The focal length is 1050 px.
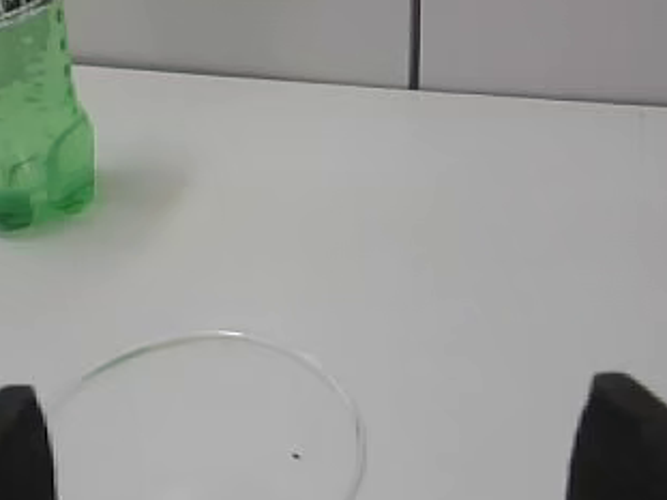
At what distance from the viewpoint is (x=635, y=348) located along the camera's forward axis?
36.4 centimetres

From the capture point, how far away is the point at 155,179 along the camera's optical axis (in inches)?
18.34

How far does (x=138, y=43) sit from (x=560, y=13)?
21.2 cm

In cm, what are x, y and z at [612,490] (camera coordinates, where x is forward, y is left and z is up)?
(10.8, -2.8, -2.4)

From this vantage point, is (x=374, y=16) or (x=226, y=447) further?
(x=374, y=16)

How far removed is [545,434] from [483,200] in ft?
0.431

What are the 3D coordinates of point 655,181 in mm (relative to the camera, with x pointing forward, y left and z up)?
(444, -135, 29)

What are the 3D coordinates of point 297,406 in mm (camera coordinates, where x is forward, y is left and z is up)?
(249, 9, -37)

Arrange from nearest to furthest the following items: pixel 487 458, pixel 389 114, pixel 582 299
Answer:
pixel 487 458
pixel 582 299
pixel 389 114

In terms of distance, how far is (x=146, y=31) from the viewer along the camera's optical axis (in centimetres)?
53.4

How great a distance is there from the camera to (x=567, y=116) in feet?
1.604

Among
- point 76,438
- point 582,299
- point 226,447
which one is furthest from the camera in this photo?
point 582,299

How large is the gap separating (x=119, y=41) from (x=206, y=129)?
0.277 feet

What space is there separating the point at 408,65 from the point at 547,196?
112mm

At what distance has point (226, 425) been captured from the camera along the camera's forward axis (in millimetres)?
267

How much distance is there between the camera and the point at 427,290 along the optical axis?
0.395m

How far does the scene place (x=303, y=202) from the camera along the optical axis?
0.445 metres

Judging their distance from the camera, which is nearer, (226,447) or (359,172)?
(226,447)

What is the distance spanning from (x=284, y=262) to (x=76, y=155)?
100 millimetres

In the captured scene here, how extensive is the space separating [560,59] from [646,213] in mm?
101

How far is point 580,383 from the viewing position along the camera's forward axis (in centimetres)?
35.3

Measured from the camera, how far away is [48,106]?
41.7 centimetres

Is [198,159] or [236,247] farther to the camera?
[198,159]
